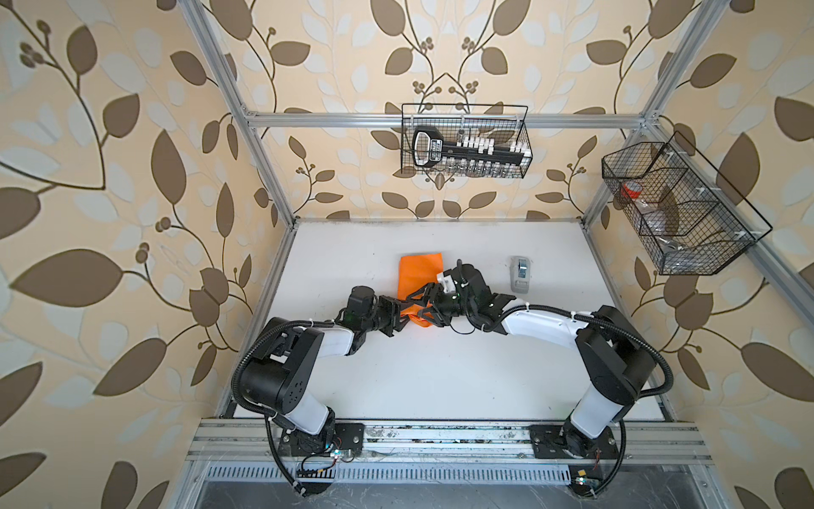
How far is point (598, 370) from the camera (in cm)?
47.5
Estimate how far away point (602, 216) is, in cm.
119.8
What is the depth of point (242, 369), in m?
0.432
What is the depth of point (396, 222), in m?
1.229
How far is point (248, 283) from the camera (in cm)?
98.8
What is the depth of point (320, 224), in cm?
123.1
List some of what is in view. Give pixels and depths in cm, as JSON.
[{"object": "grey tape dispenser", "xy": [519, 266], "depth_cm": 102.1}]
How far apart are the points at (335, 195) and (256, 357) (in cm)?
79.4
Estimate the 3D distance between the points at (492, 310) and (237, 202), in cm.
79.0
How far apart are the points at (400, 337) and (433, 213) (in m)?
0.561
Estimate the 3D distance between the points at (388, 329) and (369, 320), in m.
0.078
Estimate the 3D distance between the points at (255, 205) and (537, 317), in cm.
94.5
